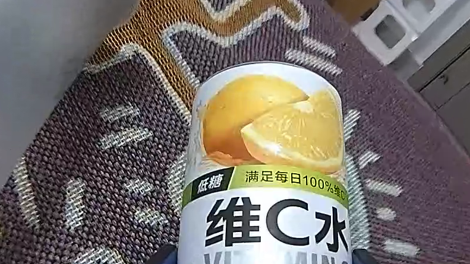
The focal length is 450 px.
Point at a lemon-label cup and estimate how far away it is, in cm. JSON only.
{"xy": [265, 251], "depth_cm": 11.1}
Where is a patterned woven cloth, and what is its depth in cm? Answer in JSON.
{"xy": [90, 201], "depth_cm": 17.5}
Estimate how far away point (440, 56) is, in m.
1.412
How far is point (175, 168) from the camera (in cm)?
20.1
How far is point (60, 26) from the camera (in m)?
0.138
